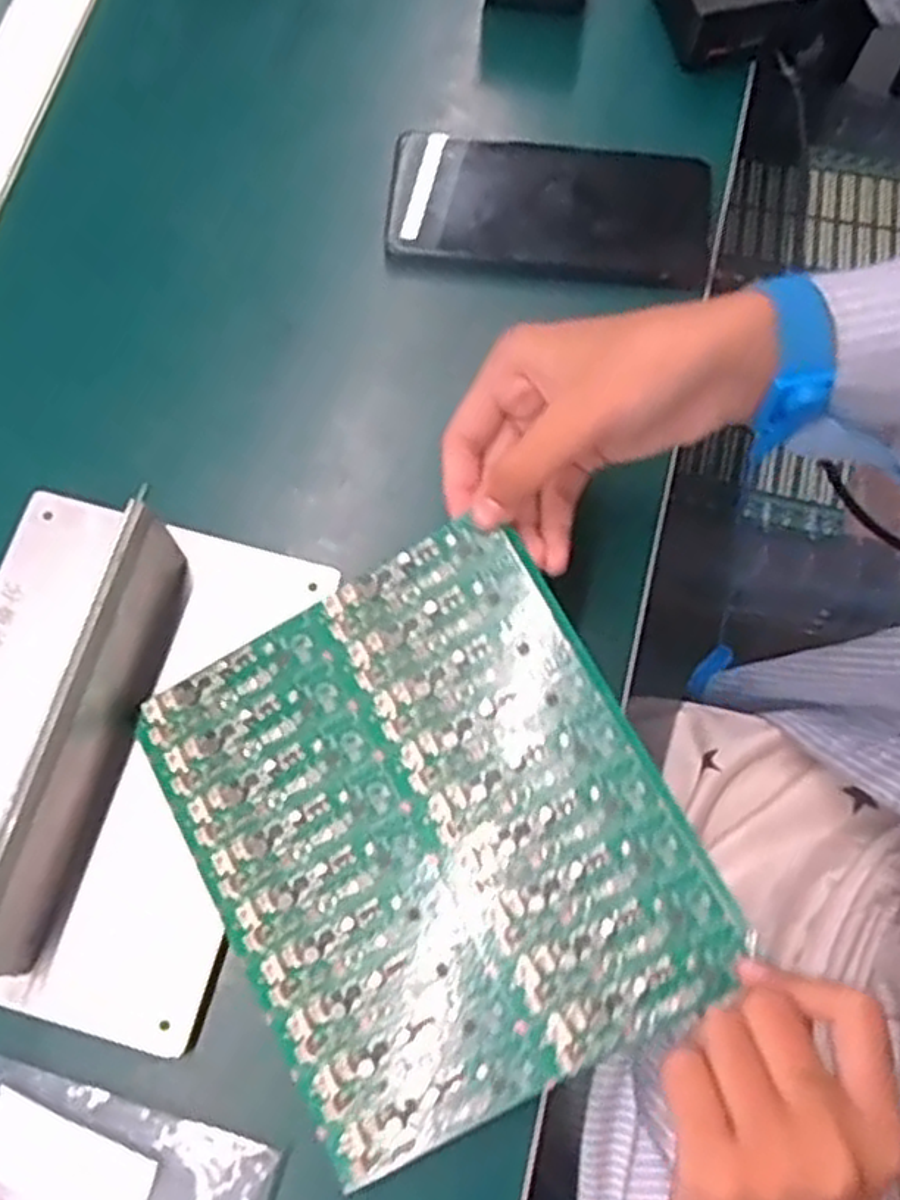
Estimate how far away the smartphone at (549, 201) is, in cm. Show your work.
Edges: (389, 195), (711, 227)
Actual size across the view ≈ 15.7 cm
Size in pixels = √((711 − 389)² + (227 − 195)²) = 324 px
Focal length ≈ 960 px
Distance from the camera = focal length × actual size ÷ size in pixels = 960 × 15.7 ÷ 324 = 46.5 cm
